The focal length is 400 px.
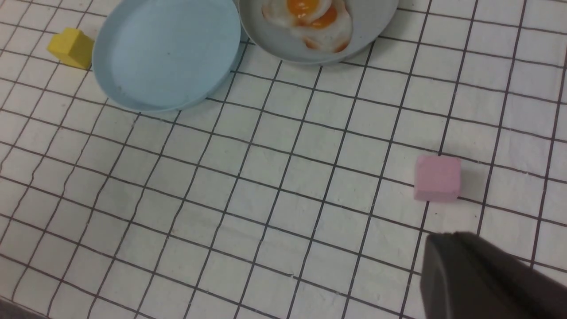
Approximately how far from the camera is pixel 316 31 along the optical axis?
46.0cm

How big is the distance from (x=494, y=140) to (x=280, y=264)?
0.24 metres

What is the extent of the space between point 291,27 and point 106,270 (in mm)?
336

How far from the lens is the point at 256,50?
47.7 cm

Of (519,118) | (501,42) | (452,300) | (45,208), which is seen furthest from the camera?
(45,208)

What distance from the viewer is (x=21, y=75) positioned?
53.5 cm

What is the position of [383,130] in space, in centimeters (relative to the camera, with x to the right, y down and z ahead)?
(9.4, -3.7, 41.5)

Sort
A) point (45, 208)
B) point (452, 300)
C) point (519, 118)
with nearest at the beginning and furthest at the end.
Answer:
point (452, 300) < point (519, 118) < point (45, 208)

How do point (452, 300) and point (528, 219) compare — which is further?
point (528, 219)

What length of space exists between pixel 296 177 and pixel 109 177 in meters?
0.21

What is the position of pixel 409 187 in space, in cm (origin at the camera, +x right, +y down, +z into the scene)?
(11.4, 2.0, 39.2)

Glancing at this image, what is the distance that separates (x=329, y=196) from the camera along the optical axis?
1.325 feet

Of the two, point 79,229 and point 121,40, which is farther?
point 121,40

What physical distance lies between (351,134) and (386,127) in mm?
36

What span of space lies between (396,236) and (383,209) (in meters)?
0.03

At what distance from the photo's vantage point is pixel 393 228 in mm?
382

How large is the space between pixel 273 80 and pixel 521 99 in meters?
0.26

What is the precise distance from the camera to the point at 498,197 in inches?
14.66

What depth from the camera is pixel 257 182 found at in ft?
1.39

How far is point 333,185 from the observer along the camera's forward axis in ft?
1.33

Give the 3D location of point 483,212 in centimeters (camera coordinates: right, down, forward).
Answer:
(17.6, 4.2, 37.1)

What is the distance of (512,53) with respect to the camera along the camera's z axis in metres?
0.42
